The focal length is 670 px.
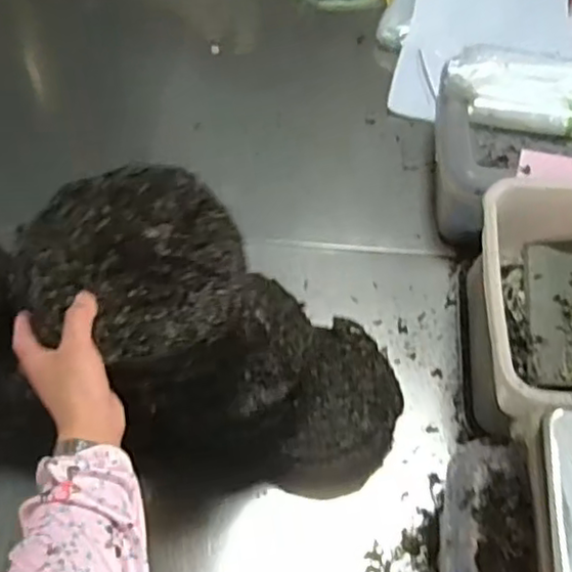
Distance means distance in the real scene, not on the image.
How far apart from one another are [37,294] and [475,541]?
0.493m

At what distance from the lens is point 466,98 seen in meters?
1.003

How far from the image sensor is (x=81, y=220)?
64.0cm

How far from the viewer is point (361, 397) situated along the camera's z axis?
0.842 metres

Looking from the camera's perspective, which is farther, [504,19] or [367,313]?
[504,19]

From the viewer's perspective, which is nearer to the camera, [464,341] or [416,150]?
[464,341]

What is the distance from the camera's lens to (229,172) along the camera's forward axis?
1147 millimetres

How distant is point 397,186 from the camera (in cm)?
114.7

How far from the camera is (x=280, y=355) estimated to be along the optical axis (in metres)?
0.766

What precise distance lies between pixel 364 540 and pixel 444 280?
0.418 meters

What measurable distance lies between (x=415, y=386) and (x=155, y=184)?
1.627 ft

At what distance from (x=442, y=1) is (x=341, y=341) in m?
0.809

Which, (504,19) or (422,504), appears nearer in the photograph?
(422,504)

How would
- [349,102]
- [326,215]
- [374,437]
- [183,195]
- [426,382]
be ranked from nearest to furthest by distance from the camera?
[183,195], [374,437], [426,382], [326,215], [349,102]

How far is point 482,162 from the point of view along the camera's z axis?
3.167 ft

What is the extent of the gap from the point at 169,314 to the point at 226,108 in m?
0.750

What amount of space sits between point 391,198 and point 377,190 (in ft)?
0.094

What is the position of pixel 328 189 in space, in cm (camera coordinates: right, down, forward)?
(7.4, -16.3, 114.7)

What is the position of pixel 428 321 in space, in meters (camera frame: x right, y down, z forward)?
(0.216, 0.055, 1.009)

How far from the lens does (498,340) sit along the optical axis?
728mm

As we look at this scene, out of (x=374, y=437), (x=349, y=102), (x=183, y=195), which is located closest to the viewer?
(x=183, y=195)

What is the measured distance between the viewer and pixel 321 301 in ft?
3.374

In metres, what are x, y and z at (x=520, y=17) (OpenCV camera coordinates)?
(0.483, -0.551, 1.386)
